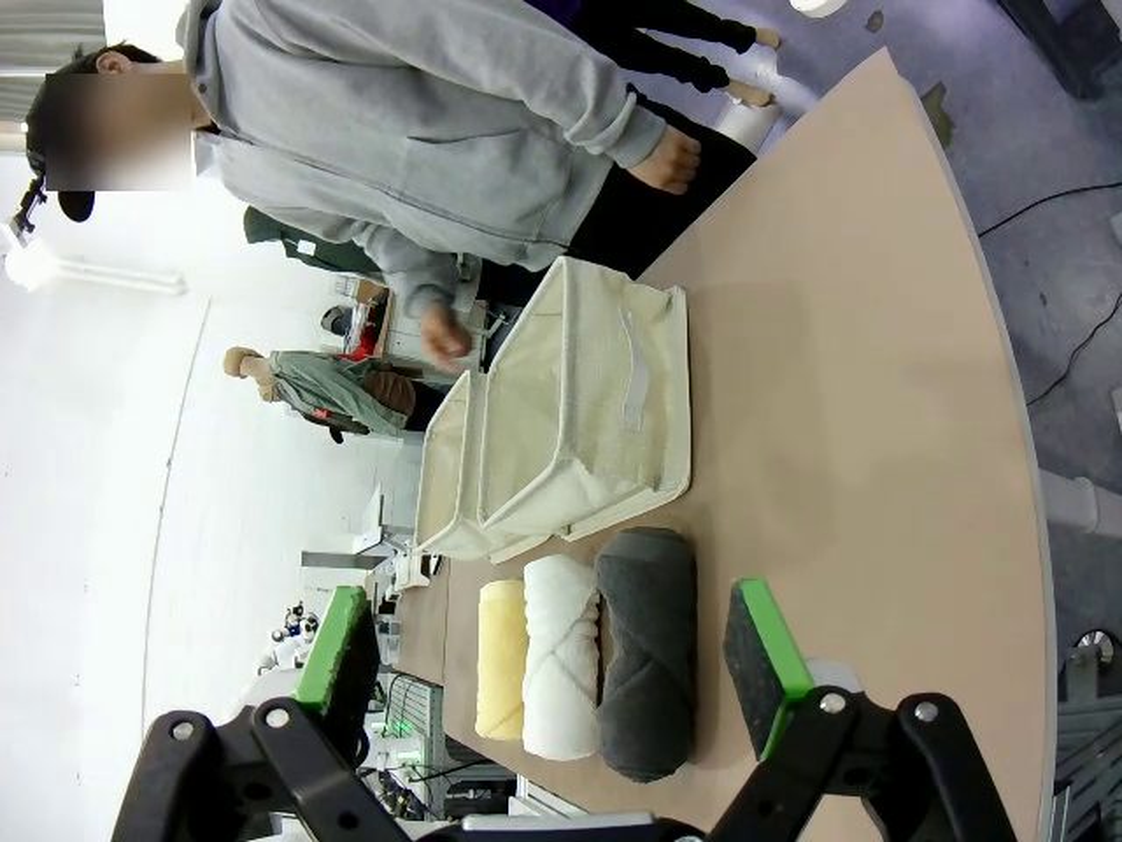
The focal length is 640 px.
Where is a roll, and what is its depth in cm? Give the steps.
Pixel: (563, 658)
Opposite edges: (526, 658), (598, 658)
Size in pixels = 598 - 526 = 72 px
Real size ≈ 7.4 cm
Depth = focal length × real size / size in pixels = 640 × 7.4 / 72 = 65.8 cm
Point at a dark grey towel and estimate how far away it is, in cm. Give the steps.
Pixel: (644, 569)
Opposite edges: (614, 655), (695, 655)
Size in pixels = 695 - 614 = 81 px
Real size ≈ 6.7 cm
Depth = focal length × real size / size in pixels = 640 × 6.7 / 81 = 52.9 cm
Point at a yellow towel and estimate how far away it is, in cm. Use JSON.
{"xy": [504, 641], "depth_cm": 79.5}
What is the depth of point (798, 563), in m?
0.42
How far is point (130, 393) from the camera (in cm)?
497.4
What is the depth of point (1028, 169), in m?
1.01
